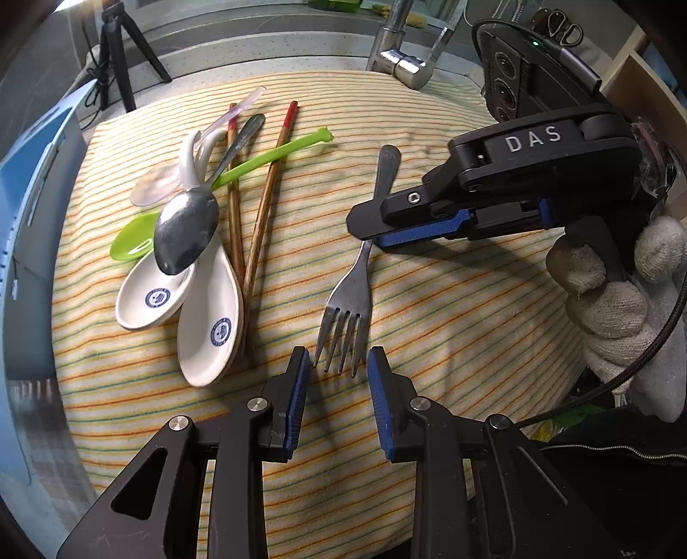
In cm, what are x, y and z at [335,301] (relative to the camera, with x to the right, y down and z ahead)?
(-0.2, 0.8, 12.9)

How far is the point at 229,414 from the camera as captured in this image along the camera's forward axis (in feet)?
0.230

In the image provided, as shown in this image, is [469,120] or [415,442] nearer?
[415,442]

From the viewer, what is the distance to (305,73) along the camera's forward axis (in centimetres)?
21.5

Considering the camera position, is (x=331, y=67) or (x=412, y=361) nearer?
(x=412, y=361)

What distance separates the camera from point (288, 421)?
0.237 feet

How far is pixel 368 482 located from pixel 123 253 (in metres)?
0.172

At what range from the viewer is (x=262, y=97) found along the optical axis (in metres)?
0.187

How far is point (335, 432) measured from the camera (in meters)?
0.104

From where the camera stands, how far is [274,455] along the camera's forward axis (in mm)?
63

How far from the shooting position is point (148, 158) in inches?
5.62

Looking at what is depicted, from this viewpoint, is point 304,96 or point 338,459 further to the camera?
point 304,96

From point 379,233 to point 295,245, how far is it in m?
0.045

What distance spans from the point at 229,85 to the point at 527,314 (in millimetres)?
326

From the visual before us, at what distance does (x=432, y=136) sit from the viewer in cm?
20.2

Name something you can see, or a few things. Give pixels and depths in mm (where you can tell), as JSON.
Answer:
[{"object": "striped cloth", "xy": [451, 344], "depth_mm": 129}, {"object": "green spoon", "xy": [129, 243], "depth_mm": 112}, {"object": "faucet", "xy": [404, 56]}, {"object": "blue board", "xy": [34, 194]}, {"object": "steel fork", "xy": [350, 297], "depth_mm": 131}, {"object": "clear spoon", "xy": [157, 185]}]

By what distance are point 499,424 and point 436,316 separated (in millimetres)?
77

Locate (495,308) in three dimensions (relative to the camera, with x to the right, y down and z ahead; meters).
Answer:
(0.097, 0.014, 0.142)
